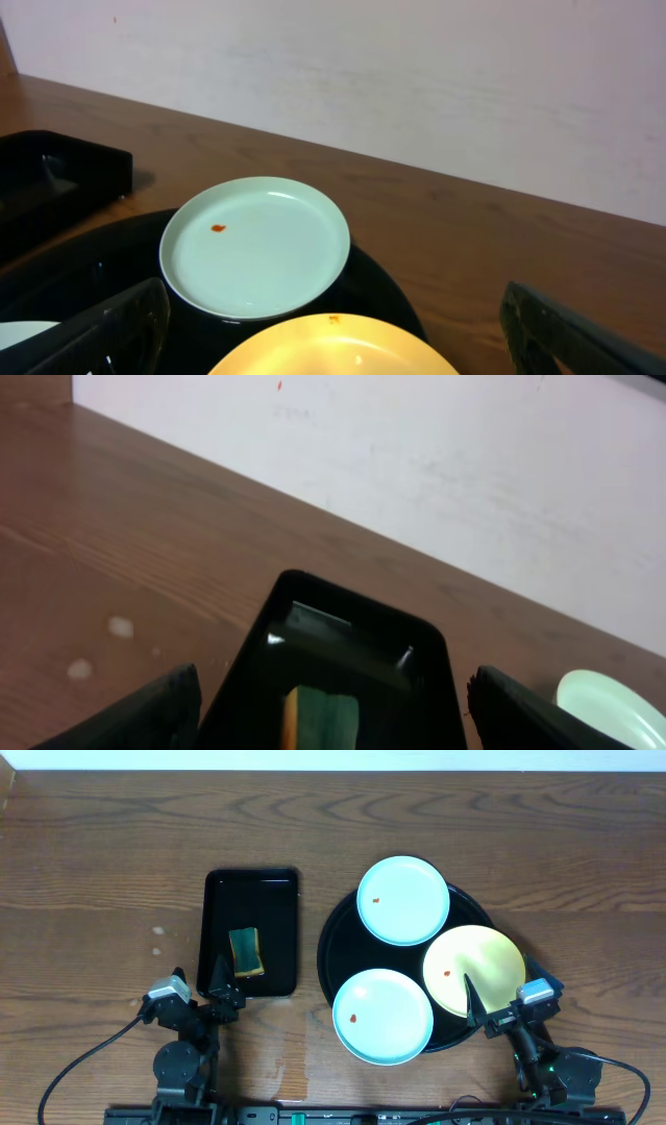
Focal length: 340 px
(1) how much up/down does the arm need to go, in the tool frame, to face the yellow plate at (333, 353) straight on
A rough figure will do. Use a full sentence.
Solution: Seen from the wrist camera, the yellow plate at (333, 353) sits off the gripper axis vertically, at 15 centimeters down.
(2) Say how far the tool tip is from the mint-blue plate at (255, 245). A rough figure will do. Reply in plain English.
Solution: Straight-line range from the fingertips to the mint-blue plate at (255, 245): 27 centimeters.
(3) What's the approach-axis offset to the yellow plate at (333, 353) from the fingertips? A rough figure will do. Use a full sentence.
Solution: Counting only the direction the gripper points, the yellow plate at (333, 353) is ahead of the jaw tips by 11 centimeters.
